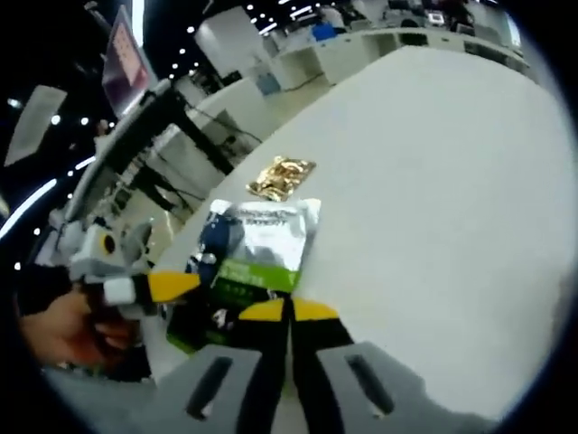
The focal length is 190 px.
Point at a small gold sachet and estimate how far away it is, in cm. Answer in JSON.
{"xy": [280, 177], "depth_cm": 21.0}
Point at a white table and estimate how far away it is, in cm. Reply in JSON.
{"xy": [433, 182], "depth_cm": 12.0}
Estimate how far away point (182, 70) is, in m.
3.24
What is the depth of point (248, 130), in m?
1.65
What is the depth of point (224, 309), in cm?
13.5
